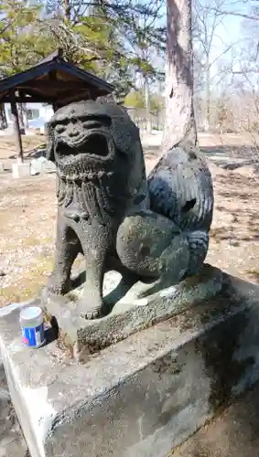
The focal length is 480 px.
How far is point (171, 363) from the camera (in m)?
1.266
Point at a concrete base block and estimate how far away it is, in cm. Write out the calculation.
Pixel: (127, 309)
Edge pixels: (59, 327), (221, 283)
Span in pixels = sqrt((221 - 59)^2 + (327 - 283)^2) = 168 px
Real span: about 45.2 cm
Distance = focal length * real span / span in pixels = 480 * 45.2 / 168 = 129.1 cm
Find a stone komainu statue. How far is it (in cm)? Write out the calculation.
Pixel: (124, 203)
Edge pixels: (77, 102), (168, 283)
Span in pixels = sqrt((168 - 77)^2 + (283 - 102)^2) = 203 px
Real span: about 51.8 cm
Distance = focal length * real span / span in pixels = 480 * 51.8 / 203 = 122.5 cm
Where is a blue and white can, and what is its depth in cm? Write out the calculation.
Pixel: (32, 326)
Edge pixels: (30, 306), (35, 347)
Span in pixels = sqrt((35 - 30)^2 + (347 - 306)^2) = 41 px
Real span: about 10.8 cm
Distance = focal length * real span / span in pixels = 480 * 10.8 / 41 = 126.4 cm
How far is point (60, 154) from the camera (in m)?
1.172
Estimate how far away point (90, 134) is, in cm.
110.6
